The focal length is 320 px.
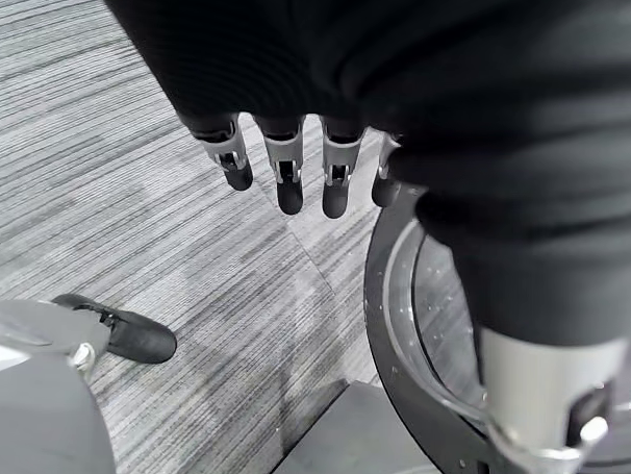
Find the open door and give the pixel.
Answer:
(437, 300)

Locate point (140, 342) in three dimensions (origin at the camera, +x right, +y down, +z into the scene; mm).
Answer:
(-241, 145, 446)

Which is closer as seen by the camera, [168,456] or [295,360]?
[168,456]

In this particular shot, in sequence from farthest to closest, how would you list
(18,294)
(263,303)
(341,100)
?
(263,303), (18,294), (341,100)

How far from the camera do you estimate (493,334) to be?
0.07 meters

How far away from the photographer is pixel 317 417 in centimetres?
56.0

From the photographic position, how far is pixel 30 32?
0.47 meters

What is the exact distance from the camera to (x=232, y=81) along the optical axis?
8.0cm

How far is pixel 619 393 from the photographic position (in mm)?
233

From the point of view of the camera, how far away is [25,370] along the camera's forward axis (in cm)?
19.2

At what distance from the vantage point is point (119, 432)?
1.437ft

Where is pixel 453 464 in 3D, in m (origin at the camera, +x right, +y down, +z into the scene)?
(0.147, 0.241, 0.331)

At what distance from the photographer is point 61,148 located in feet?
1.53

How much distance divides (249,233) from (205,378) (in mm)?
243

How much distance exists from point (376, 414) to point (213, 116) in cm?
51.1

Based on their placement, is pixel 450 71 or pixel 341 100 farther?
pixel 341 100

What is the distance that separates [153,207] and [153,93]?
18.3 cm

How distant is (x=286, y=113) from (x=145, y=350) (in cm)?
46.8
